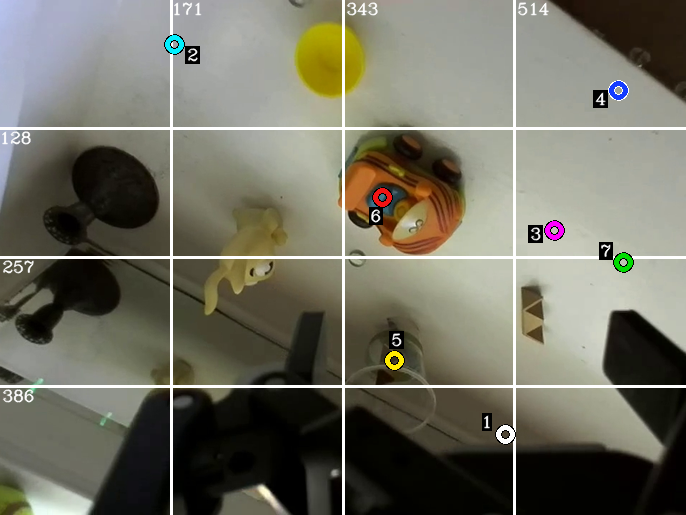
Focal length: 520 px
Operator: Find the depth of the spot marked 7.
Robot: 0.51 metres
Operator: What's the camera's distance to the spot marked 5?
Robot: 0.57 metres
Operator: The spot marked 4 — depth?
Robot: 0.43 metres
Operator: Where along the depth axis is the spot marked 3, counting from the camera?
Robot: 0.51 metres
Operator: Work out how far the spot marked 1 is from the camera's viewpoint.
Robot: 0.67 metres
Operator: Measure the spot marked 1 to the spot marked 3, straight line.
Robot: 0.31 metres
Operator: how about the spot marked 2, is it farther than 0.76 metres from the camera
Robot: No
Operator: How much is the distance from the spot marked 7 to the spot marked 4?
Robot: 0.17 metres
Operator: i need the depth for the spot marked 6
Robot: 0.46 metres
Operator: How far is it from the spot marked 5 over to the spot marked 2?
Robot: 0.38 metres
